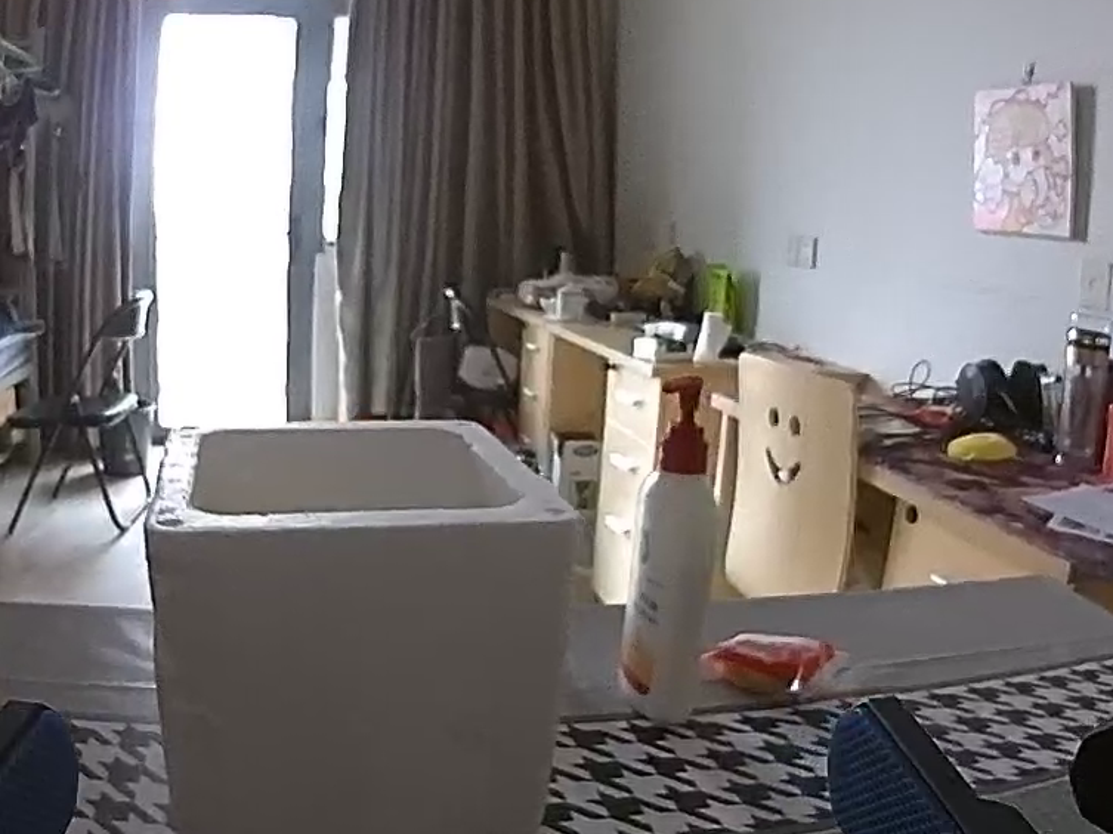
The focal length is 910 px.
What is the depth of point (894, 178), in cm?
192.4
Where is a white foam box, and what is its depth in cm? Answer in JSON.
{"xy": [356, 595], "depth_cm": 34.9}
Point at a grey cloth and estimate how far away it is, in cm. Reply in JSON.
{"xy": [481, 80], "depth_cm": 377.3}
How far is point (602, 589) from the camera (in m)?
2.443
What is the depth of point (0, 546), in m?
2.651
